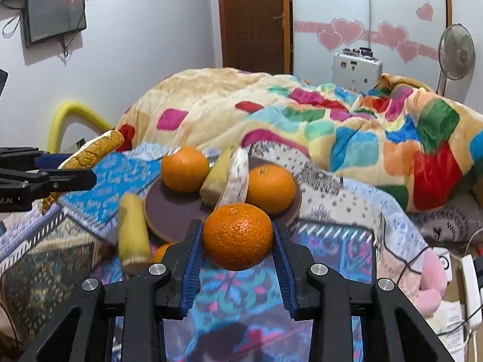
How far into the scene is the larger orange @ x=237, y=235, counting from the camera in cm? Leave out the unit. -> 10.0
From where this photo was taken, how far away is the brown plate @ x=169, y=212 in cm? Leave out the unit. -> 27.0
need width of the larger orange @ x=237, y=235
Use cm. Leave out the unit. -> 3.4
How much is the distance from the larger orange @ x=237, y=235 to the brown plate @ x=169, y=212 in cm? Leave out the unit. -> 19.0
